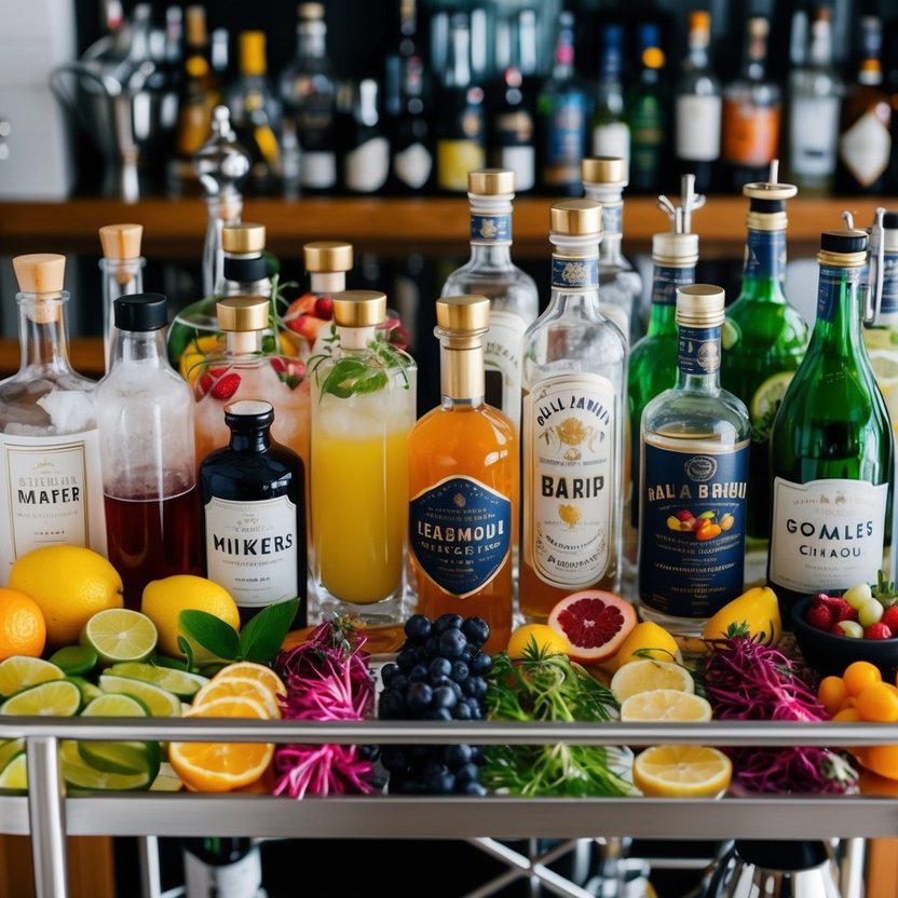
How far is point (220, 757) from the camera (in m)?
0.865
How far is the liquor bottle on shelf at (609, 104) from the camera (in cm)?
254.1
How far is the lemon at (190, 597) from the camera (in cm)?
98.8
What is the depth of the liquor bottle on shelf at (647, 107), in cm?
256.2
